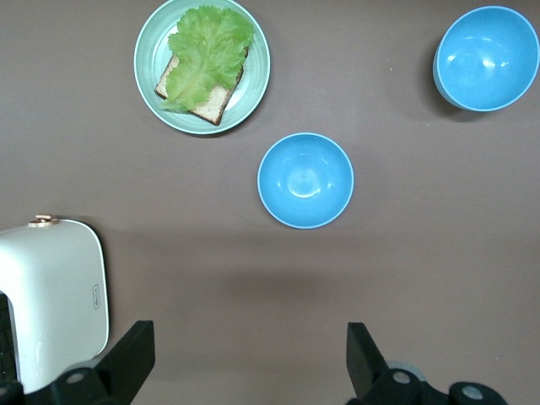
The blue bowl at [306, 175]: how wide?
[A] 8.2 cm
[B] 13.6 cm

[B]

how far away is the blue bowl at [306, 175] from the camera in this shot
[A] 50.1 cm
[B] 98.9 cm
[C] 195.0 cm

[A]

